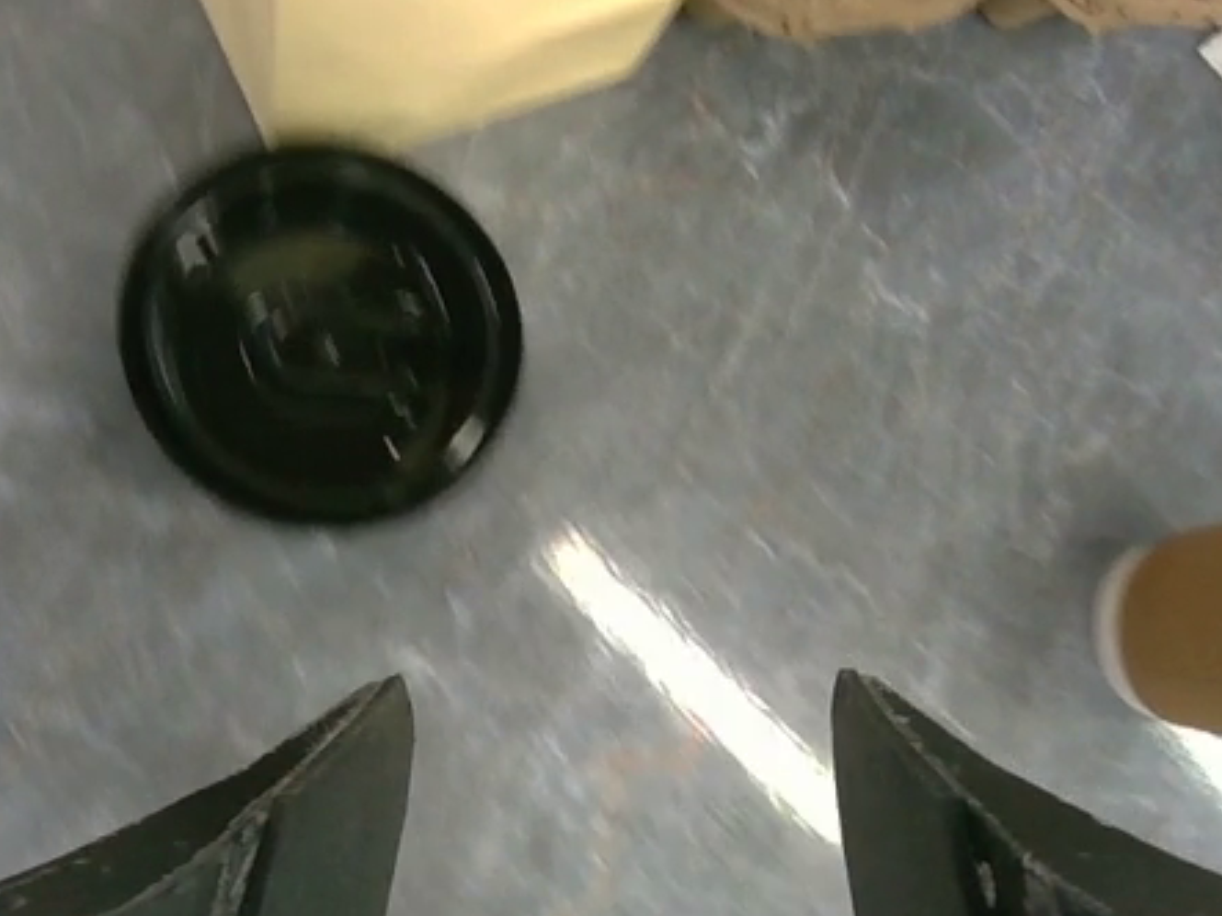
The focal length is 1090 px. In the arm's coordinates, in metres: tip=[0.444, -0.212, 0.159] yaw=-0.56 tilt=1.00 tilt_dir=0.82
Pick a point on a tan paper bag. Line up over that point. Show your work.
Tan paper bag: pixel (390, 26)
Where the gripper would land: (465, 690)
Gap right in the image ≈ -0.028 m
Gap up in the image ≈ 0.137 m
Image right, in the arm's axes = (cos(yaw), sin(yaw)) = (cos(-0.56), sin(-0.56)) = (0.847, -0.531)
Image up, in the arm's axes = (-sin(yaw), cos(yaw)) = (0.531, 0.847)
Move = gap right * image right + gap up * image up = -0.028 * (0.847, -0.531) + 0.137 * (0.531, 0.847) = (0.049, 0.131) m
Goal = tip + move = (0.444, -0.212) + (0.049, 0.131) = (0.493, -0.081) m
Length of the move = sqrt(0.049^2 + 0.131^2) = 0.140 m
Lined up before moving (within 0.02 m)? 0.140 >= 0.02, so no
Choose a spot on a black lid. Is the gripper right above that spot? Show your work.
Black lid: pixel (318, 310)
Where the gripper would land: (465, 690)
Gap right in the image ≈ -0.040 m
Gap up in the image ≈ 0.093 m
Image right, in the arm's axes = (cos(yaw), sin(yaw)) = (cos(-0.56), sin(-0.56)) = (0.847, -0.531)
Image up, in the arm's axes = (-sin(yaw), cos(yaw)) = (0.531, 0.847)
Move = gap right * image right + gap up * image up = -0.040 * (0.847, -0.531) + 0.093 * (0.531, 0.847) = (0.016, 0.100) m
Goal = tip + move = (0.444, -0.212) + (0.016, 0.100) = (0.460, -0.112) m
Length of the move = sqrt(0.016^2 + 0.100^2) = 0.101 m
Lined up (within 0.02 m)? 0.101 >= 0.02, so no
